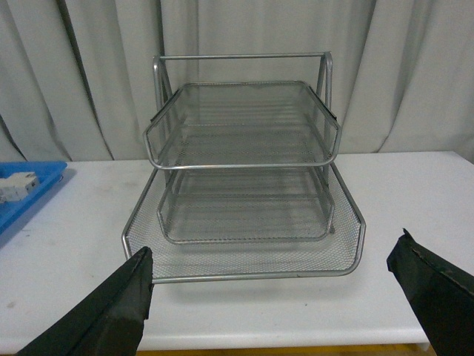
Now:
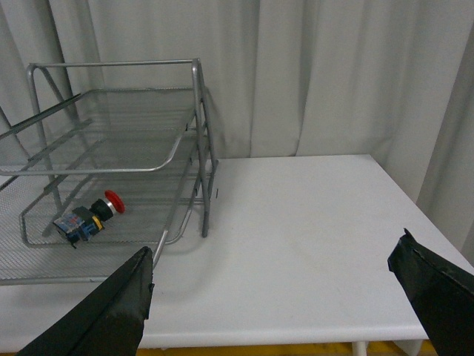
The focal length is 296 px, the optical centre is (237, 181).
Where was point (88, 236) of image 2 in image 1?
moved
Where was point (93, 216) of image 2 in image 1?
moved
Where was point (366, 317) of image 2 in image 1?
[371, 318]
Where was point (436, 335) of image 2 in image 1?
on the gripper
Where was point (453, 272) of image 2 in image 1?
on the gripper
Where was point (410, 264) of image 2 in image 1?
on the gripper
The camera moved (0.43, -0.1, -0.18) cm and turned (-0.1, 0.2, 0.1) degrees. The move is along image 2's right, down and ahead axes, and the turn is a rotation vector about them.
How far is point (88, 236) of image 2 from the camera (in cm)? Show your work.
In image 1: it moved, so can't triangulate
Estimated depth ≈ 40.7 cm
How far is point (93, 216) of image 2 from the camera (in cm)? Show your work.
In image 1: it moved, so can't triangulate
Estimated depth ≈ 40.2 cm
